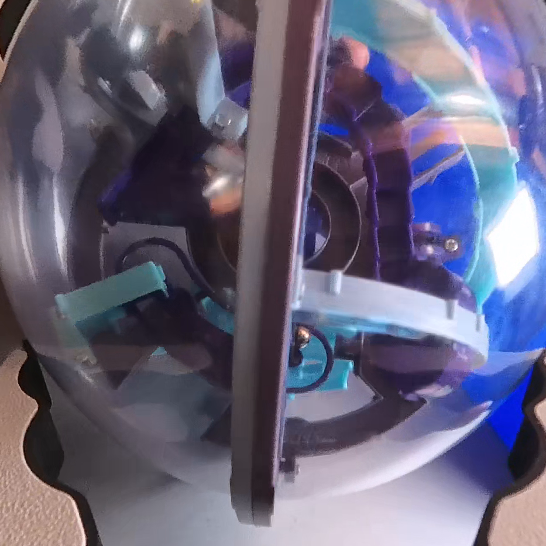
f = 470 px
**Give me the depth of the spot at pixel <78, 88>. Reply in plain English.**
The camera's distance to the spot at pixel <78, 88> comes out to 98 mm.

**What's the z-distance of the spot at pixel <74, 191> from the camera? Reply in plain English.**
From the lens, the spot at pixel <74, 191> is about 97 mm away.

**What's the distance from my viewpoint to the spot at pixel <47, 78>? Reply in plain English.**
The distance from the camera to the spot at pixel <47, 78> is 101 mm.

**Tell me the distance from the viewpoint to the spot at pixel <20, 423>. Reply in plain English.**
The z-distance from the camera to the spot at pixel <20, 423> is 90 mm.

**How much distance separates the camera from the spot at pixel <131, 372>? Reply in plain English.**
The camera's distance to the spot at pixel <131, 372> comes out to 94 mm.

